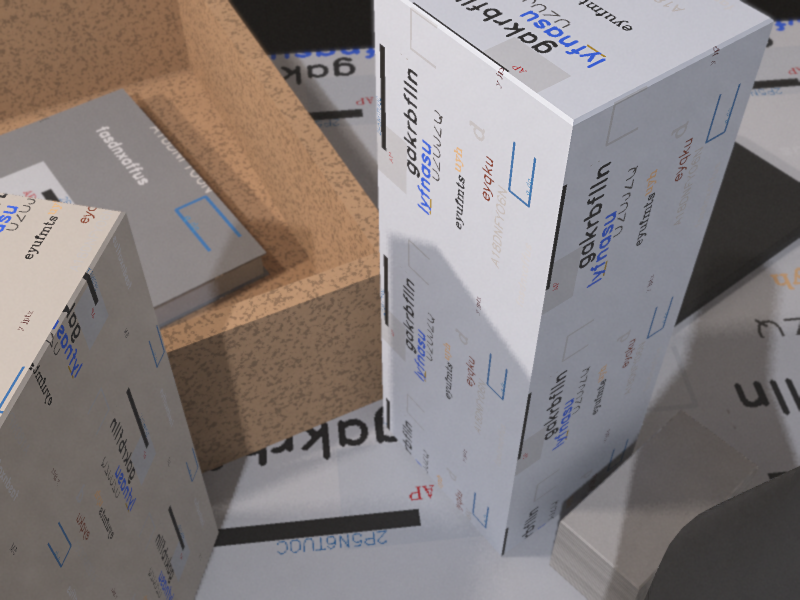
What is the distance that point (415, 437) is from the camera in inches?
14.50

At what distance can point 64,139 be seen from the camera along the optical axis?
482 millimetres

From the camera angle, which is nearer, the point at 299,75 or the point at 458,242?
the point at 458,242

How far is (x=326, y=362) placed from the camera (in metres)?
0.365

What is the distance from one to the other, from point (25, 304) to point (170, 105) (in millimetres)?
326

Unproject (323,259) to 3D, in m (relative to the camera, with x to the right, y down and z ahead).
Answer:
(-0.033, -0.018, 0.424)

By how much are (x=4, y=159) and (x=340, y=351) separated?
0.716 ft

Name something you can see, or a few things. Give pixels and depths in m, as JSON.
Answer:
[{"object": "block", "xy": [646, 509], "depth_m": 0.329}]

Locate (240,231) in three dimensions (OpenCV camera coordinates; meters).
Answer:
(-0.072, -0.031, 0.439)

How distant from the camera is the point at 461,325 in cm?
29.3

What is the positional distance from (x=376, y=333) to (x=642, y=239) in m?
0.131

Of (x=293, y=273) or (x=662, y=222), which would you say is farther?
(x=293, y=273)

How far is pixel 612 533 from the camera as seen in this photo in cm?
32.3

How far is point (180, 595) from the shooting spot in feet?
1.073

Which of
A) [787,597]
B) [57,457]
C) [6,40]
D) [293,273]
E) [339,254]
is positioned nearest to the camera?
[787,597]

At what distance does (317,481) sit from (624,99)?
213mm

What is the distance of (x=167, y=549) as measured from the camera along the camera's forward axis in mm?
307

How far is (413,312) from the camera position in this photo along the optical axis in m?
0.317
